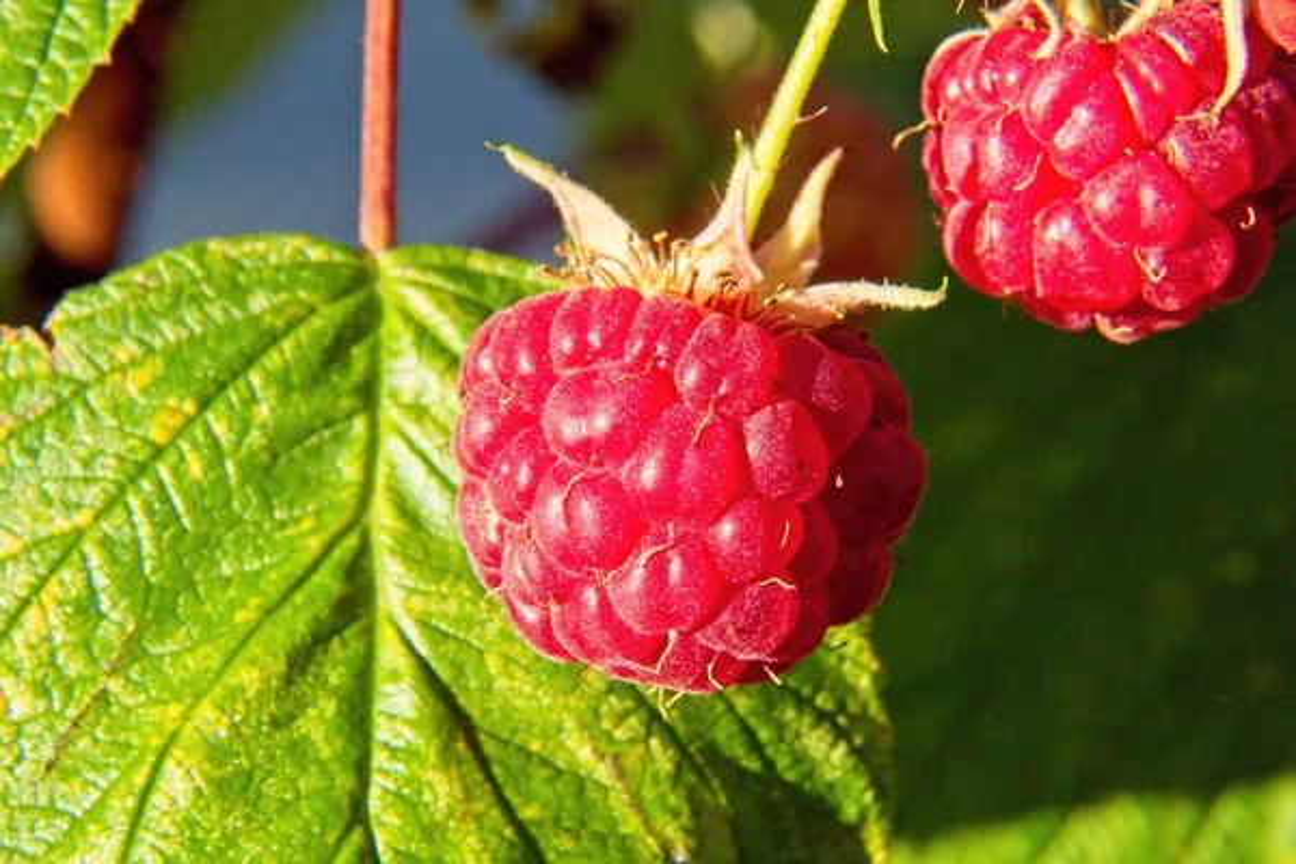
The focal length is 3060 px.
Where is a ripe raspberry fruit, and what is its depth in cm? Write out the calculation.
Location: (683, 450)
Endpoints: (683, 687), (739, 165)
Span in pixels = √((739 − 683)² + (687 − 165)²) = 525 px
True span ≈ 2.3 cm
Depth = focal length × true span ÷ span in pixels = 3060 × 2.3 ÷ 525 = 13.4 cm
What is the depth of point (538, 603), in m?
0.134
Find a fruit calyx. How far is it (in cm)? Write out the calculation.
Location: (716, 253)
Endpoints: (500, 150), (940, 301)
Span in pixels = √((940 − 500)² + (301 − 150)²) = 465 px
True span ≈ 2.1 cm
Depth = focal length × true span ÷ span in pixels = 3060 × 2.1 ÷ 465 = 13.8 cm
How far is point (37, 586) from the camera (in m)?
0.143
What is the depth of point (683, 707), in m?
0.147
